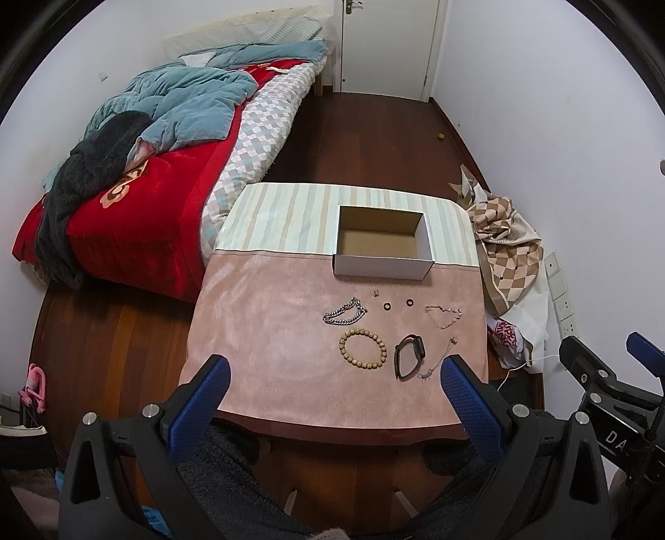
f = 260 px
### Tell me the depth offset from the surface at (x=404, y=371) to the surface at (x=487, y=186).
The surface at (x=487, y=186) sits 82.5 centimetres further back.

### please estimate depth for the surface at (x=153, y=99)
69.2 centimetres.

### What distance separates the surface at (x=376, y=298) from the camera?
It's about 47.5 centimetres away.

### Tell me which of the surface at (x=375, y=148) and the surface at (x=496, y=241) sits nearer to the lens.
The surface at (x=496, y=241) is nearer.

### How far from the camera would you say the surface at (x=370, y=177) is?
The camera is 131.7 centimetres from the surface at (x=370, y=177).

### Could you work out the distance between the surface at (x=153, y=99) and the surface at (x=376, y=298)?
Around 124.7 centimetres.

